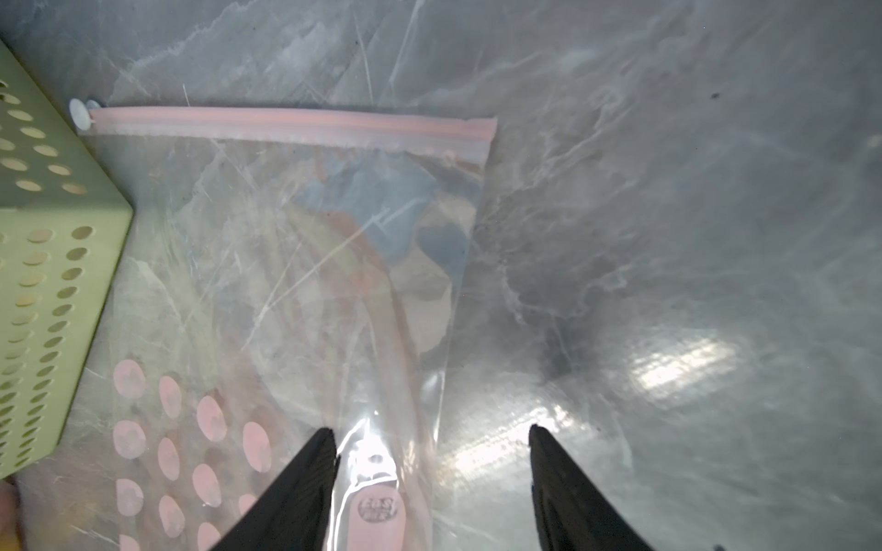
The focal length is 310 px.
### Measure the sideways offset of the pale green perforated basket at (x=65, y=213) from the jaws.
7.4 inches to the left

